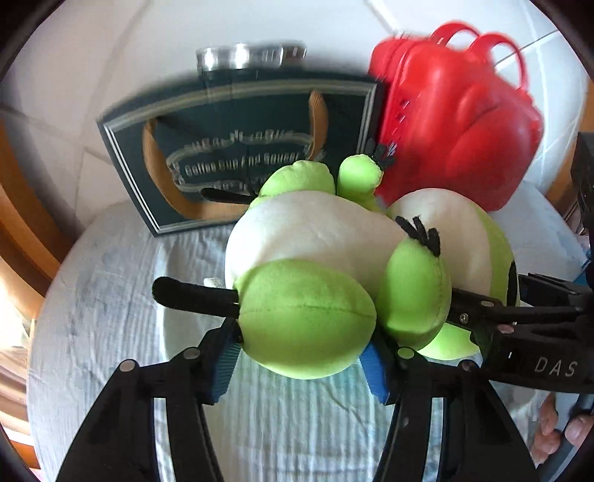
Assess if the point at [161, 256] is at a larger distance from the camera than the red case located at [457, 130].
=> yes
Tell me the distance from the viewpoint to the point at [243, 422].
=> Roughly 0.141 metres from the viewpoint.
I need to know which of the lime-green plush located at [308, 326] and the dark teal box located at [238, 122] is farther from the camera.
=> Looks like the dark teal box.
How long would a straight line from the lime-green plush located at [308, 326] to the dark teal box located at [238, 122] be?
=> Close to 0.172 metres.
